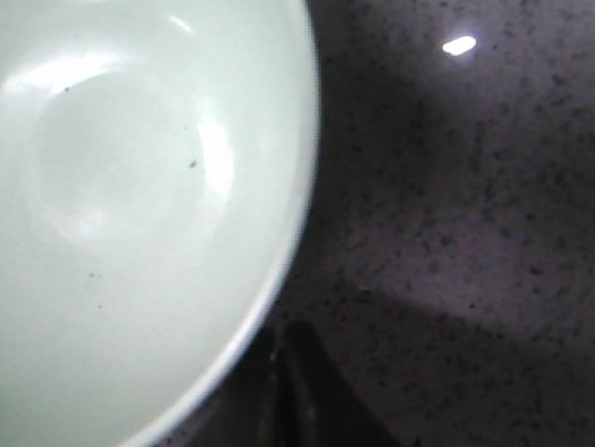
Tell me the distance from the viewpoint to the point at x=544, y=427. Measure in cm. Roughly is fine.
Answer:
14 centimetres
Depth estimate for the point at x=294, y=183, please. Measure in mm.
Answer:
96 millimetres
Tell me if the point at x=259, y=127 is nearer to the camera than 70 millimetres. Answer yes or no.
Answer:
no
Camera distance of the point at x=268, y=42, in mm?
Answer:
122 millimetres
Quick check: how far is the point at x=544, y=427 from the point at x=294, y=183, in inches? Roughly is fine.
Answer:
3 inches
